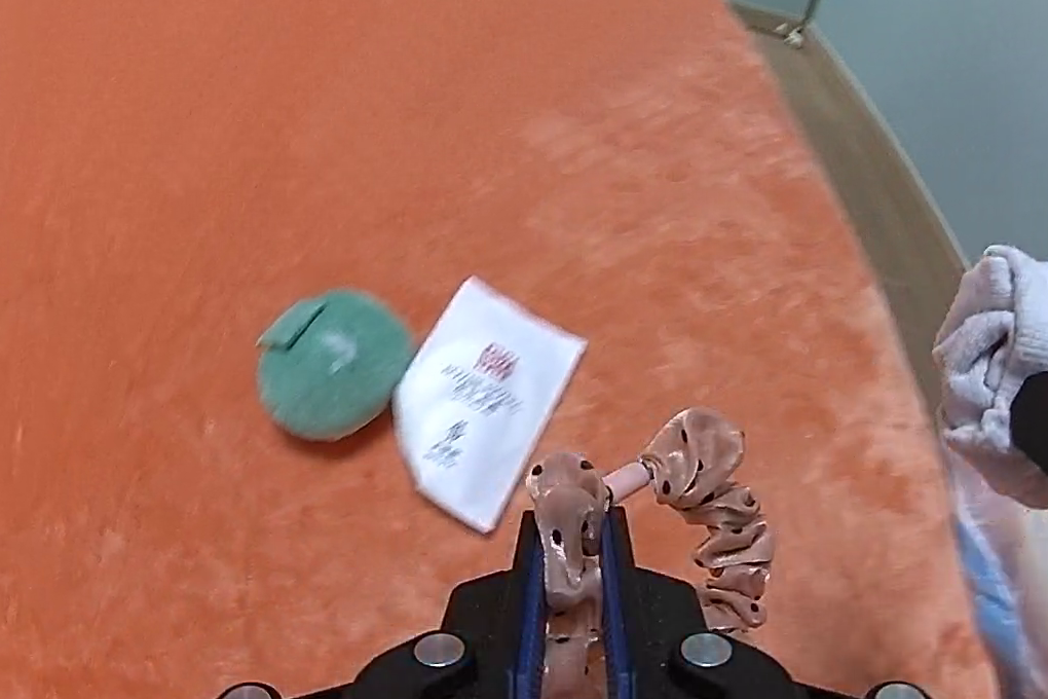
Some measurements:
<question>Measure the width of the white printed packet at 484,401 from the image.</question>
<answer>6.7cm.</answer>
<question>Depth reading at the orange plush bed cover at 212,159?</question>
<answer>34.8cm.</answer>
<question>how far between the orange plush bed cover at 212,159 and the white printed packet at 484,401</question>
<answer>25.5cm.</answer>
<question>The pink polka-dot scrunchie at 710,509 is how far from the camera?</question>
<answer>13.5cm.</answer>
